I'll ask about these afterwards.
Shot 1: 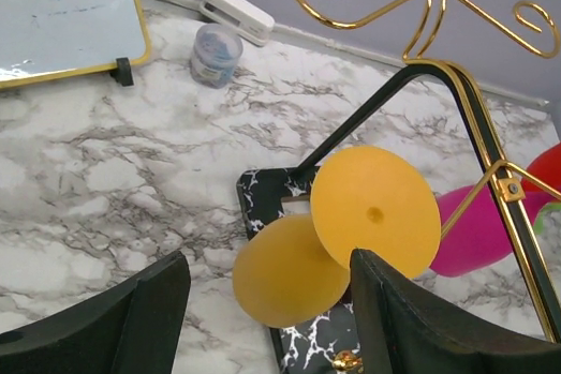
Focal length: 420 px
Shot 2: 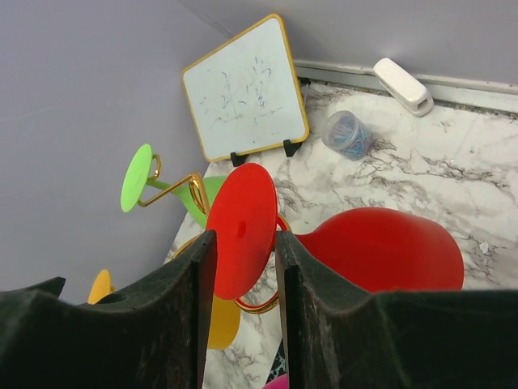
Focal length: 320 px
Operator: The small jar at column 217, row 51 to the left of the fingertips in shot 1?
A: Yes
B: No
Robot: A: Yes
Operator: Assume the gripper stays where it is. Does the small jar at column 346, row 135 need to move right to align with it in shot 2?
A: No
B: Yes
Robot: A: No
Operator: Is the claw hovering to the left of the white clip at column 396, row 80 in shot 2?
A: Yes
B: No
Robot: A: Yes
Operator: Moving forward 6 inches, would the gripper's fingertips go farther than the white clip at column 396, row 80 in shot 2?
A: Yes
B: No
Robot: B: No
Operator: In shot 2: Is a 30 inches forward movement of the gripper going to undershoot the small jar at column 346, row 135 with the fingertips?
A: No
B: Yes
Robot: A: No
